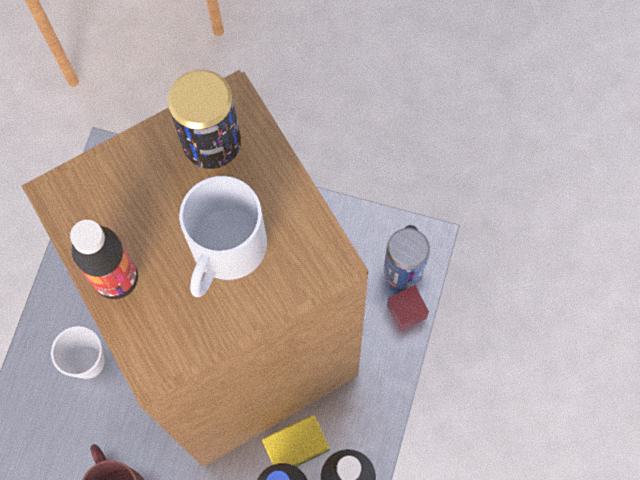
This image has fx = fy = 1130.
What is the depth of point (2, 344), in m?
2.582
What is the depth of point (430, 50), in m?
2.791
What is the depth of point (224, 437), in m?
1.604
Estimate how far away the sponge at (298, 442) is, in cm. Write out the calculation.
Physical size ≈ 8.6 cm
Edges: (270, 456), (322, 432)
Size in pixels = √((322 - 270)² + (456 - 432)²) = 57 px
Distance = focal length × physical size / size in pixels = 1130 × 8.6 / 57 = 170.5 cm
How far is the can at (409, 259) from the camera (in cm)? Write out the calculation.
Physical size ≈ 6.3 cm
Edges: (385, 253), (426, 263)
Size in pixels = √((426 - 385)² + (263 - 253)²) = 42 px
Distance = focal length × physical size / size in pixels = 1130 × 6.3 / 42 = 169.5 cm
